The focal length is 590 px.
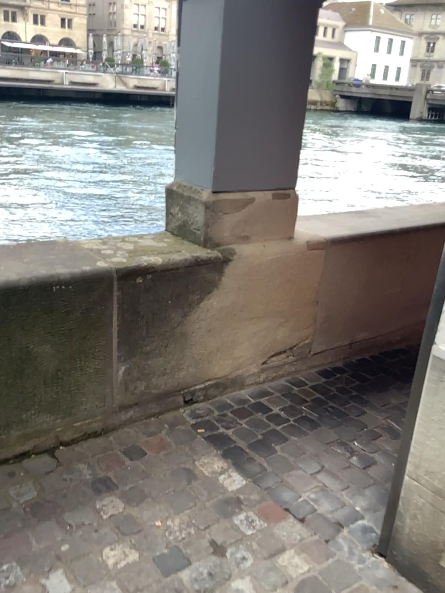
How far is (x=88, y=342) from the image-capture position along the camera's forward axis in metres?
2.19

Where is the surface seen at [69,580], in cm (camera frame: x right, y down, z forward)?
(-43, 79, 164)

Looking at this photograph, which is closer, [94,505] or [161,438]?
[94,505]

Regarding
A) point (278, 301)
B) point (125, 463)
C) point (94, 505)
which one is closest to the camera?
point (94, 505)

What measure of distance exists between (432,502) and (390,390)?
121 centimetres

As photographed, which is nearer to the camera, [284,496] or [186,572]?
[186,572]

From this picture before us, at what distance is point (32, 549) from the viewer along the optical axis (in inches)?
68.6

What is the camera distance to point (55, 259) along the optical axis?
214 cm

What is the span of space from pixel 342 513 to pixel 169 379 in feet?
2.95

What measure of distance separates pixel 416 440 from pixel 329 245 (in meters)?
1.33

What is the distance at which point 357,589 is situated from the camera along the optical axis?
5.45 feet

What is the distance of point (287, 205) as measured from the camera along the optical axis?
2630 mm

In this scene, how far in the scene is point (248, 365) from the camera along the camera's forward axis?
2.72 meters

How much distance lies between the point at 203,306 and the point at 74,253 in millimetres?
565

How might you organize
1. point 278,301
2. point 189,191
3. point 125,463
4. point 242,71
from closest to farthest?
point 125,463 < point 242,71 < point 189,191 < point 278,301

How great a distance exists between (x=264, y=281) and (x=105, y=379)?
32.1 inches

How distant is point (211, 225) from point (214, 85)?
0.54m

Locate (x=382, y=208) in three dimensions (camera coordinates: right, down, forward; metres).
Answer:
(0.91, -0.50, 3.36)

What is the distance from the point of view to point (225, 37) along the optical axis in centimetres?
223

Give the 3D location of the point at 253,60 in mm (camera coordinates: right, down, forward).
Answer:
(121, -913, 2309)

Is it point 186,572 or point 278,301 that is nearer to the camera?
point 186,572

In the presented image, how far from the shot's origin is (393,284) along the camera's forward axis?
3.18 metres

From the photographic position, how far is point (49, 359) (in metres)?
2.10
